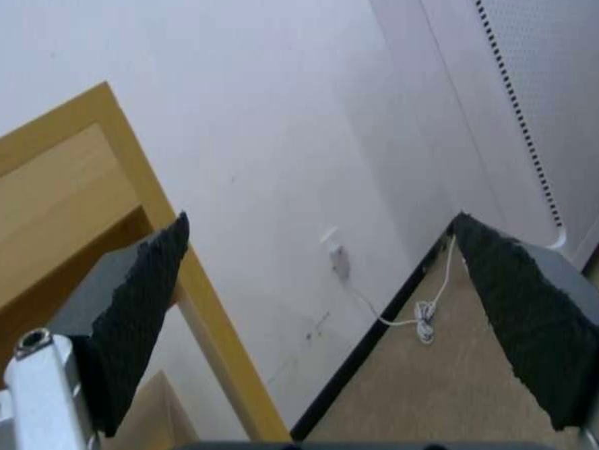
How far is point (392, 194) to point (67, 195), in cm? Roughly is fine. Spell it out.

One hundred twenty-three centimetres.

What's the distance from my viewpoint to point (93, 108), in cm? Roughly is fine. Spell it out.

Thirty-two centimetres.

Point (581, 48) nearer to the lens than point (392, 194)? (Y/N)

Y.

